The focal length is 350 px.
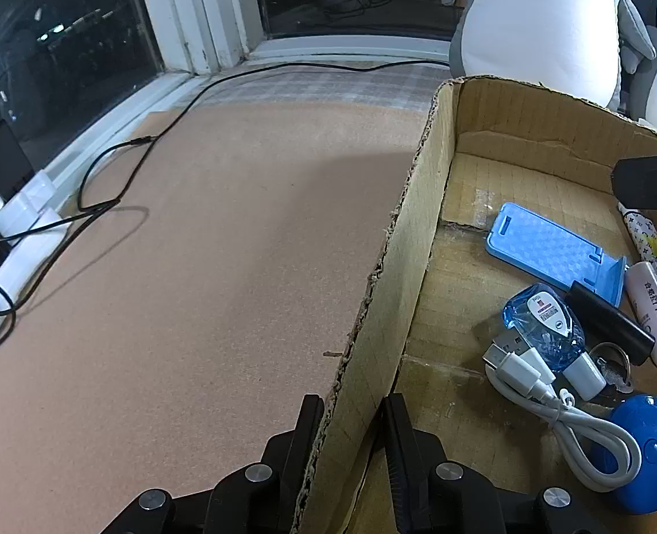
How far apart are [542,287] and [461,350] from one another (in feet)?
0.15

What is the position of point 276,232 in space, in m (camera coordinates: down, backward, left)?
(-0.020, -0.201, 0.030)

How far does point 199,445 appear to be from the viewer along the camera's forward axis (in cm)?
12.8

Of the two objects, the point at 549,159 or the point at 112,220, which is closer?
the point at 549,159

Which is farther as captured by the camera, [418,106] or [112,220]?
[418,106]

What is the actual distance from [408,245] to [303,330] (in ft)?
0.21

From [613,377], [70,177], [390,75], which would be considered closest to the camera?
[613,377]

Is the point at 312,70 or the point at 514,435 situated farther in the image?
the point at 312,70

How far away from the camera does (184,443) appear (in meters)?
0.13

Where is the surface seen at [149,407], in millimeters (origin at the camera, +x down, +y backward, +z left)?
(63, -141, 86)

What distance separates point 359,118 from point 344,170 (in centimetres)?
8.1

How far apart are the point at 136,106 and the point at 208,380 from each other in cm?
39.8

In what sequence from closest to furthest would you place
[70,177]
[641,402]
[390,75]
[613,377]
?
[641,402] < [613,377] < [70,177] < [390,75]

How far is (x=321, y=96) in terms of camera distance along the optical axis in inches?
13.00

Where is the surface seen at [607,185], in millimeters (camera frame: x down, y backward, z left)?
(-66, -188, -194)

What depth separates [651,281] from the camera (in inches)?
4.77

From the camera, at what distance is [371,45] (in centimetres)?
39.9

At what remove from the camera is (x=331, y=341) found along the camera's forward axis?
15.2 cm

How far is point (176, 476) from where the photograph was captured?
0.392 feet

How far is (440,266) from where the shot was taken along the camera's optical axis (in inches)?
6.58

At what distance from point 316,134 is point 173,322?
0.595ft

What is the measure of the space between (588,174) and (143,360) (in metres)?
0.30

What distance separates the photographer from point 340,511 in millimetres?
83
